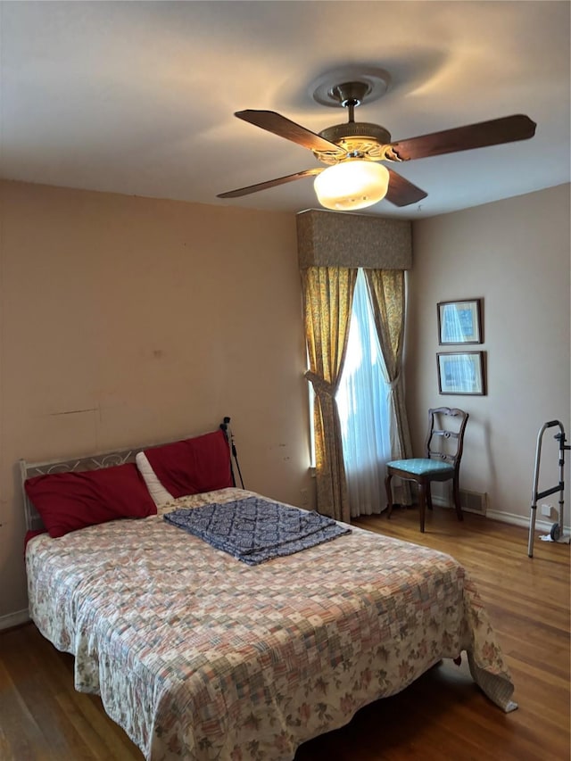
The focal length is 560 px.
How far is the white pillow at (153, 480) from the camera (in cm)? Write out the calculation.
Opposite edges: (140, 451), (167, 507)
Real size ≈ 40.4 cm
Apparent size = √((167 - 140)² + (507 - 451)²) = 62 px
Depth = focal length × real size / apparent size = 560 × 40.4 / 62 = 364.9 cm
